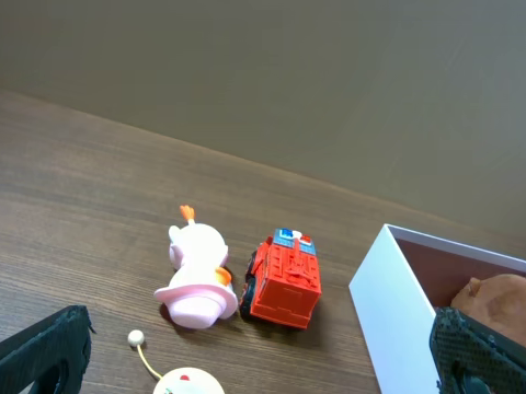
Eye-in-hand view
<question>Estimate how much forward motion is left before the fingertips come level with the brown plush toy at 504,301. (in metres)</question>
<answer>0.196 metres</answer>
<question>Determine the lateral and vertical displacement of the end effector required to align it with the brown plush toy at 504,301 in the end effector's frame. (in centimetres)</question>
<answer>right 23.8 centimetres / down 17.2 centimetres</answer>
